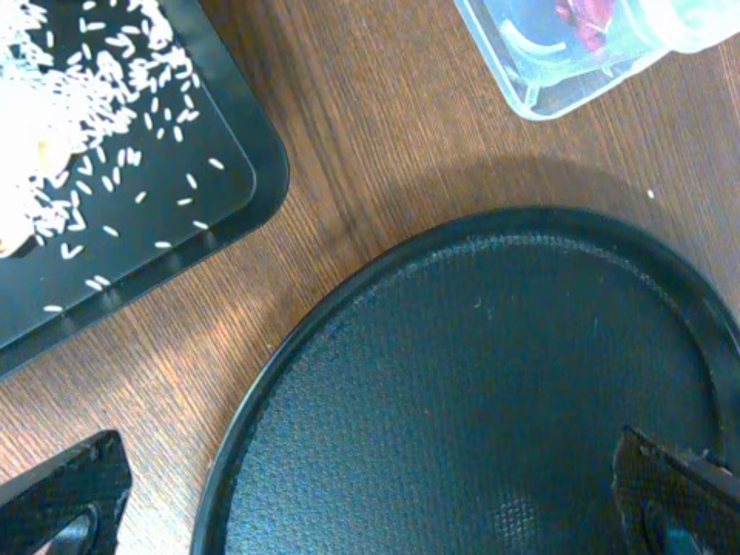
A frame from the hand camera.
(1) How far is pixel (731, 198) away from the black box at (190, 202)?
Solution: roughly 34.2 cm
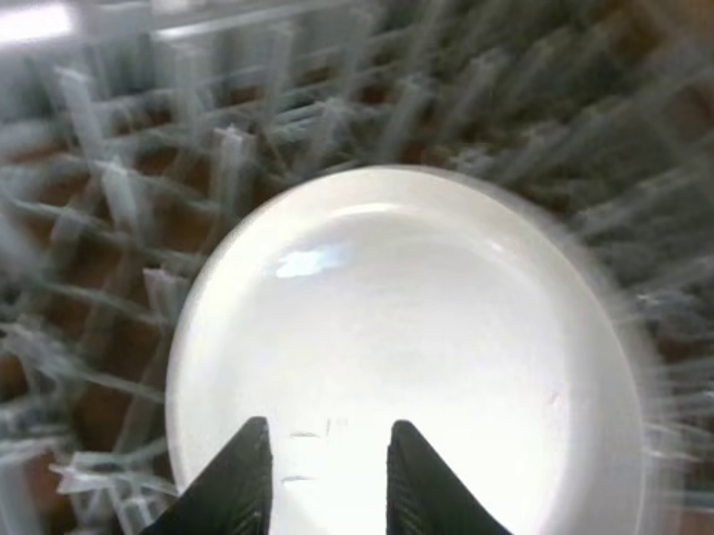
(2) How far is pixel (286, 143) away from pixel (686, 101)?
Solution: roughly 28.4 cm
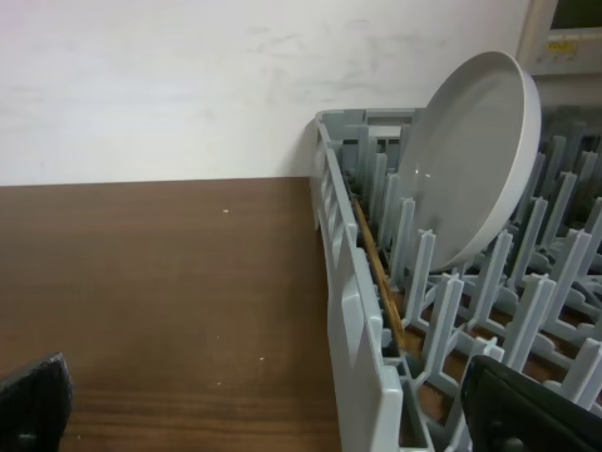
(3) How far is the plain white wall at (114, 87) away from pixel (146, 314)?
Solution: roughly 35.0 cm
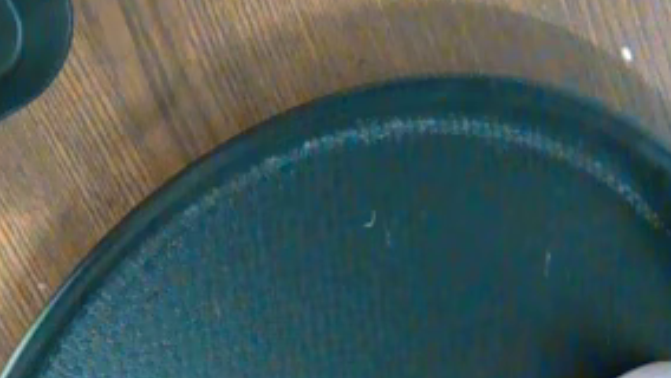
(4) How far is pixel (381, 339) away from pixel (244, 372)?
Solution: roughly 5.4 cm
